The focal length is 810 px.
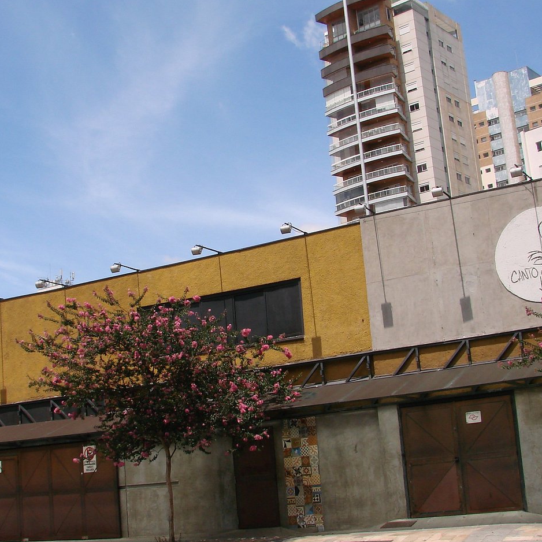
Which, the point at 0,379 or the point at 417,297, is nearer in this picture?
the point at 417,297

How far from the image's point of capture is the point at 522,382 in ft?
57.1

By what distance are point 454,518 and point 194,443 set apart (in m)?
5.87

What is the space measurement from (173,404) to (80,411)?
8.85 ft

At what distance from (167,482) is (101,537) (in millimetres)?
4177

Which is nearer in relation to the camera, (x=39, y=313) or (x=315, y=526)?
(x=315, y=526)

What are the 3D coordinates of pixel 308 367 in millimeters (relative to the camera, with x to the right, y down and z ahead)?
(941, 2448, 20636)

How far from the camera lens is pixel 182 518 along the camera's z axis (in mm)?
20914

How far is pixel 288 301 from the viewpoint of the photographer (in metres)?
21.4

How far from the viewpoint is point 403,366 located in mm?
19411

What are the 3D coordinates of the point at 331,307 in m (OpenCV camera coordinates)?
(1.53, 0.92, 20.54)

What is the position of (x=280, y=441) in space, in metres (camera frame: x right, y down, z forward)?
(0.23, 4.24, 20.27)

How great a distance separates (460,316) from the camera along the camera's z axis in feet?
62.4

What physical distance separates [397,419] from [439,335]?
2.21 m

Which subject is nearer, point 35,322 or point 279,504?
point 279,504

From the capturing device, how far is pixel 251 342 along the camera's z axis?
21393 millimetres

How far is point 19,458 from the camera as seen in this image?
23.4 m

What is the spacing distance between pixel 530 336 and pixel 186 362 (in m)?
7.62

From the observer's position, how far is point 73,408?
2337 cm

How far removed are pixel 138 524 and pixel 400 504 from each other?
7.27m

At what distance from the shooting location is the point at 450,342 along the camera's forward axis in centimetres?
1903
